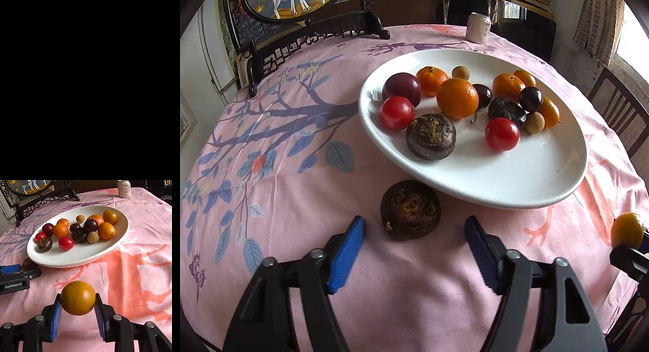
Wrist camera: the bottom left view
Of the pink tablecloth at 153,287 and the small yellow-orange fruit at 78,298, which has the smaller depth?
It looks like the small yellow-orange fruit is nearer.
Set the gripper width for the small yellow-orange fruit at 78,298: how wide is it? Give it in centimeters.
3.5 centimeters wide.
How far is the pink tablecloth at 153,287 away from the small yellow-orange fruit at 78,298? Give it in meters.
roughly 0.120 meters
